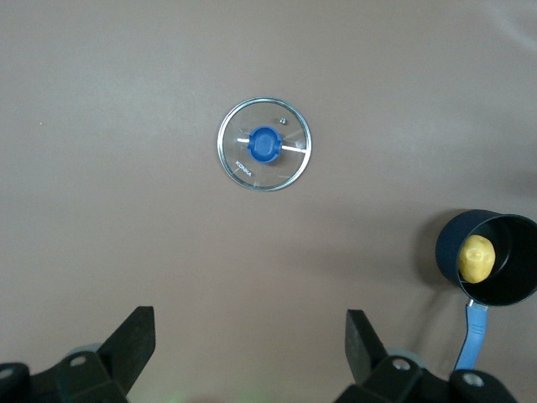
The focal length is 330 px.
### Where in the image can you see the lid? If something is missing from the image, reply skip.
[264, 144]

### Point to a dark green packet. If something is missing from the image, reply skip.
skip

